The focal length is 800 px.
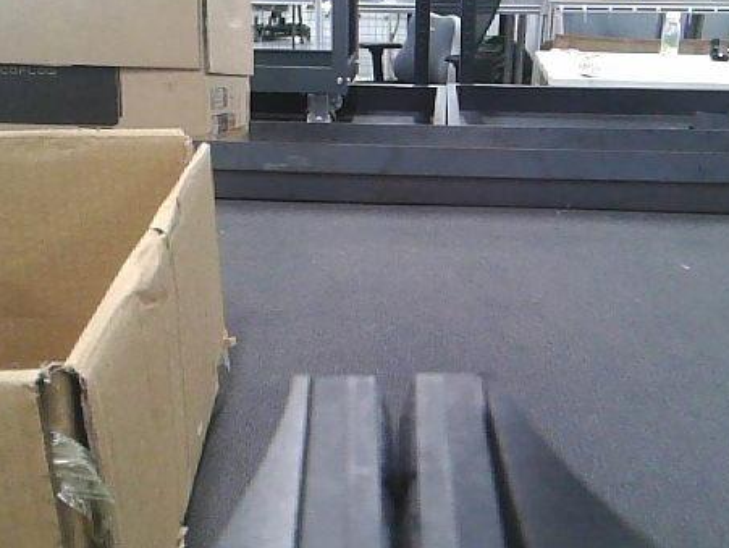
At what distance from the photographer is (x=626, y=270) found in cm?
82.2

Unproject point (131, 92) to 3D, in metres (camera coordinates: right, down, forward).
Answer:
(-0.294, -0.229, 1.009)

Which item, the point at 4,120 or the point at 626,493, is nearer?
the point at 626,493

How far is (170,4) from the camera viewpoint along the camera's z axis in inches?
37.90

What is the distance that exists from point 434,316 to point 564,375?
14.0 cm

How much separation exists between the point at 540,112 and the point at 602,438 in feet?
4.589

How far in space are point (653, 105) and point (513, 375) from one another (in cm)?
140.0

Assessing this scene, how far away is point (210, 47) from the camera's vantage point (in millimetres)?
1004

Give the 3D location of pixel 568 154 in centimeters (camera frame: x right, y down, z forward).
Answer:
(24.9, -14.6, 96.3)

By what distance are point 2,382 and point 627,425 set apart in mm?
442

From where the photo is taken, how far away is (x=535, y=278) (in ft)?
2.634

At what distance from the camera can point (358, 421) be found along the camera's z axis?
3.82 inches

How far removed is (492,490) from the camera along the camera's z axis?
0.086 meters

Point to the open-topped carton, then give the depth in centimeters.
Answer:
[31,338], 59.8 centimeters

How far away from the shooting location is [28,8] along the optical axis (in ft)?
3.163

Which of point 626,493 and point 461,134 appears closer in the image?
point 626,493

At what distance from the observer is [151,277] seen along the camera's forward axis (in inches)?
14.48

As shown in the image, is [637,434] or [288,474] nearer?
[288,474]
